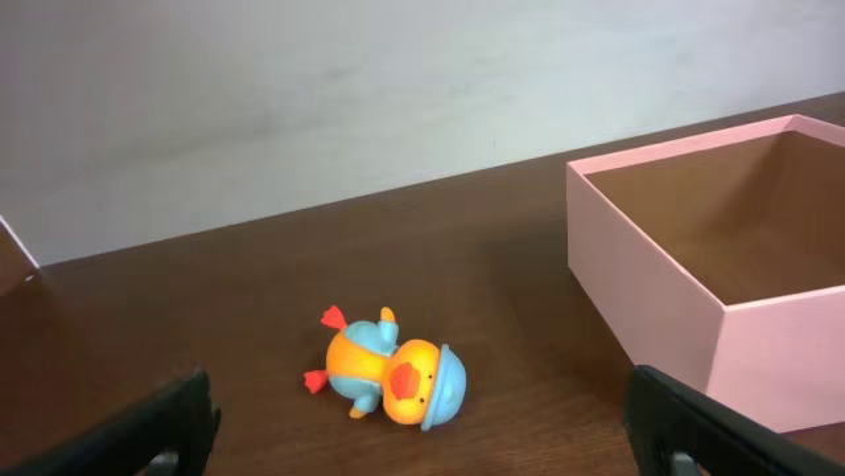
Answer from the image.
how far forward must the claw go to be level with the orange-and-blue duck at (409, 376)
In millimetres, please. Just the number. 133
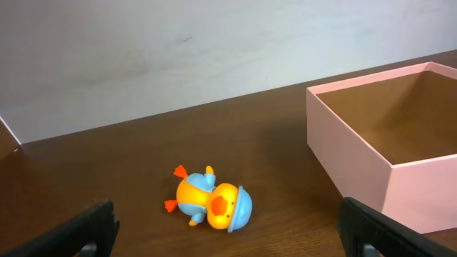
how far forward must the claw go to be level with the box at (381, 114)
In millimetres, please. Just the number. 267
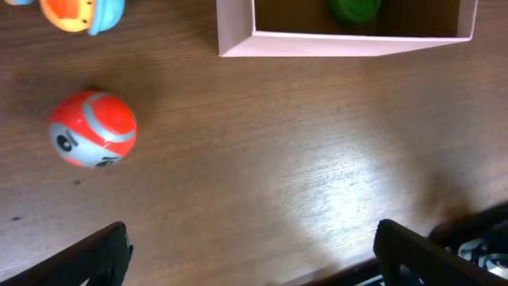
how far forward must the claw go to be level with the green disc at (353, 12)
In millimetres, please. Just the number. 214
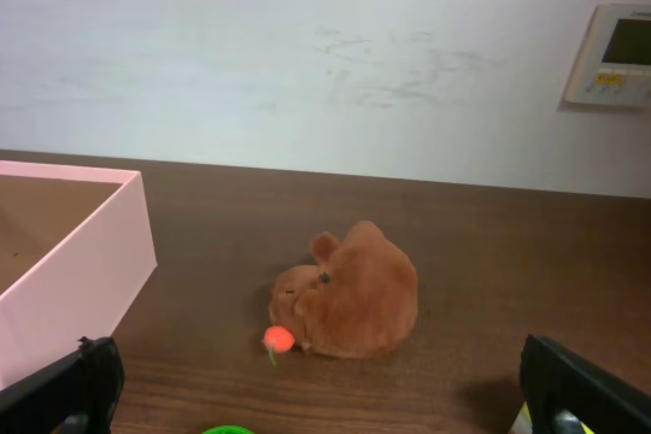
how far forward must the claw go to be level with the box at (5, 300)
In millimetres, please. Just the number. 90
